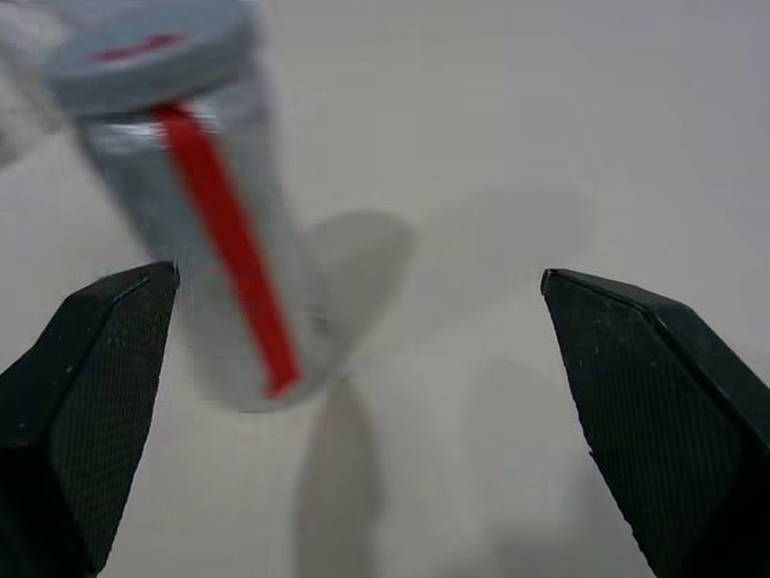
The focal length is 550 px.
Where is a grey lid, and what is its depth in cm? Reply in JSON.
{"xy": [155, 54], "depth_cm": 11.0}
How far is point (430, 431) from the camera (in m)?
0.148
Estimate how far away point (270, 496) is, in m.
0.143
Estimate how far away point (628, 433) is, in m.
0.076
